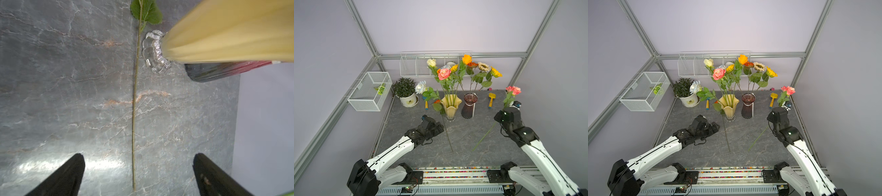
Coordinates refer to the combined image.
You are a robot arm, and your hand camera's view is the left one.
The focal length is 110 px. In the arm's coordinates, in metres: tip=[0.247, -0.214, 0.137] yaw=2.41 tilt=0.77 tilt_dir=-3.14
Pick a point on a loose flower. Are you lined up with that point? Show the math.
Loose flower: pixel (134, 107)
Going straight down, the gripper lands at: (95, 127)
Gap right in the image ≈ 0.075 m
Gap up in the image ≈ 0.029 m
Image right, in the arm's axes = (cos(yaw), sin(yaw)) = (cos(2.41), sin(2.41)) = (-0.744, 0.668)
Image up, in the arm's axes = (-sin(yaw), cos(yaw)) = (-0.668, -0.744)
Move = gap right × image right + gap up × image up = 0.075 × (-0.744, 0.668) + 0.029 × (-0.668, -0.744) = (-0.075, 0.029) m
Goal = tip + move = (0.247, -0.214) + (-0.075, 0.029) = (0.172, -0.185) m
Distance to move = √((-0.075)² + 0.029²) = 0.080 m
Lined up (within 0.02 m)? 0.080 ≥ 0.02, so no
